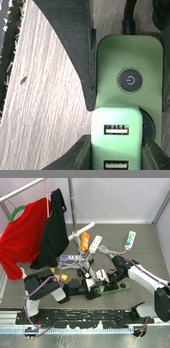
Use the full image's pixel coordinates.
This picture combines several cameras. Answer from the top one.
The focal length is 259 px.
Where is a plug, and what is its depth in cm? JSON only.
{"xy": [116, 146], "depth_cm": 12.9}
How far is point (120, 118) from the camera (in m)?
0.13
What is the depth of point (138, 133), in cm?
13.0
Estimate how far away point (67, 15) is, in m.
0.11
